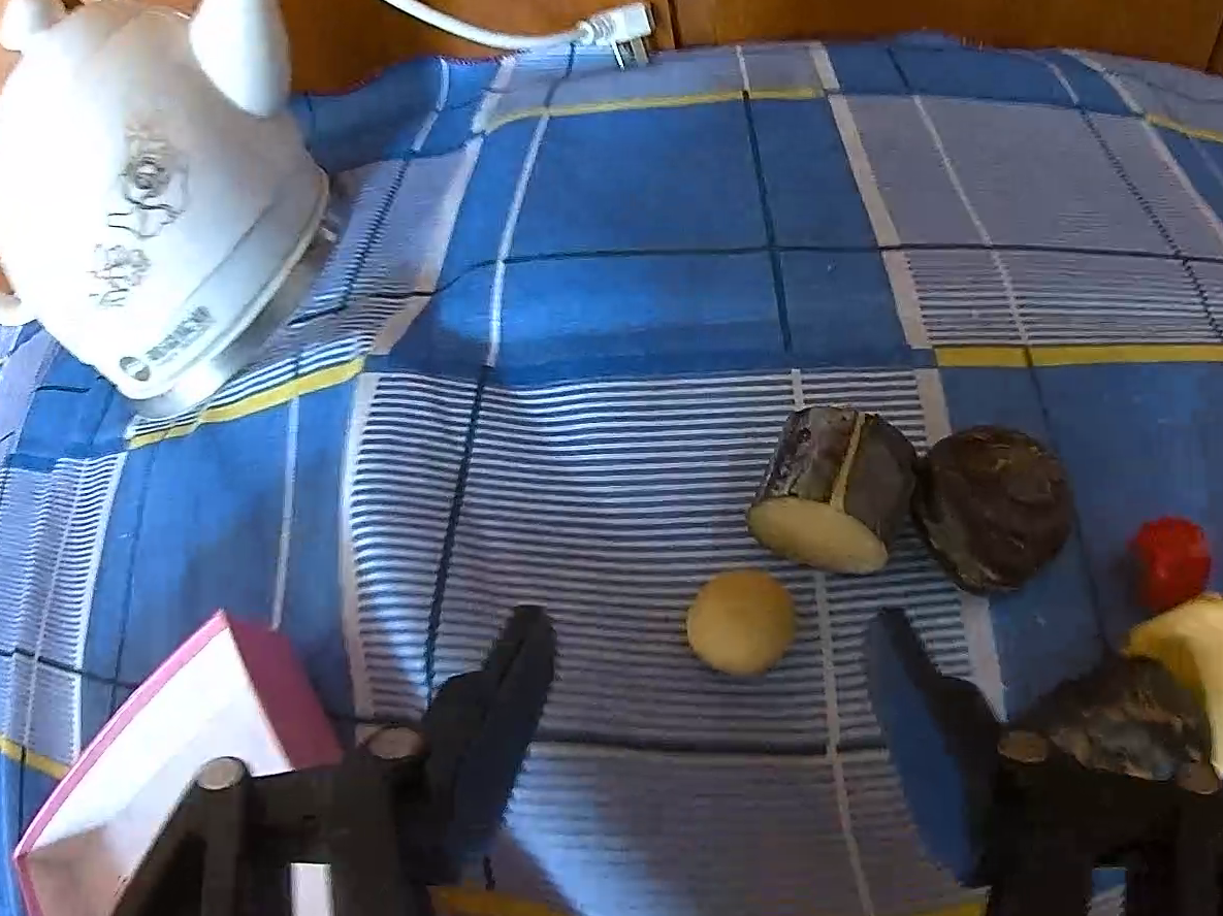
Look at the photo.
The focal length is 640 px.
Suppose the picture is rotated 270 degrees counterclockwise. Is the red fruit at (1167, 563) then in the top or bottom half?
bottom
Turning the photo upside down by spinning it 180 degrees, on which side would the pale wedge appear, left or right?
left
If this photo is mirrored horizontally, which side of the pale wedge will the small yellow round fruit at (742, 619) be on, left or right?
right
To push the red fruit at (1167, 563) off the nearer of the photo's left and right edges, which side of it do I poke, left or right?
left
